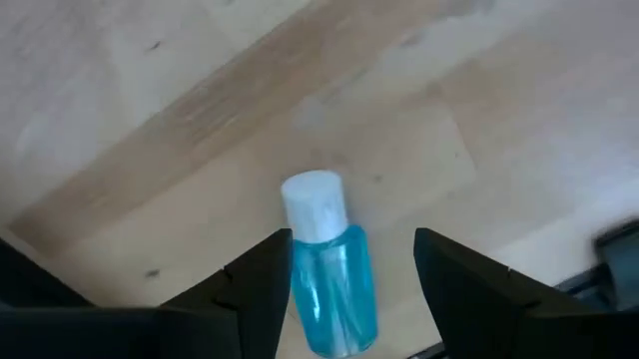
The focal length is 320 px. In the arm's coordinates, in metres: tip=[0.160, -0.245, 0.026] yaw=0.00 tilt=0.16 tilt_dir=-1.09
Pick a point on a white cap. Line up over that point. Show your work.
White cap: at (316, 206)
Going straight down, the gripper lands at: (341, 196)
Error right in the image ≈ -0.011 m
Error up in the image ≈ -0.003 m
Image right, in the arm's axes = (cos(yaw), sin(yaw)) = (cos(0.00), sin(0.00)) = (1.000, 0.000)
Image up, in the arm's axes = (-sin(yaw), cos(yaw)) = (0.000, 1.000)
Move = error right · image right + error up · image up = -0.011 · (1.000, 0.000) + (-0.003) · (0.000, 1.000) = (-0.011, -0.003) m
New position = tip + move = (0.160, -0.245) + (-0.011, -0.003) = (0.149, -0.248) m
Length of the move = √((-0.011)² + (-0.003)²) = 0.011 m
Already lined up (within 0.02 m)? 0.011 < 0.02, so yes
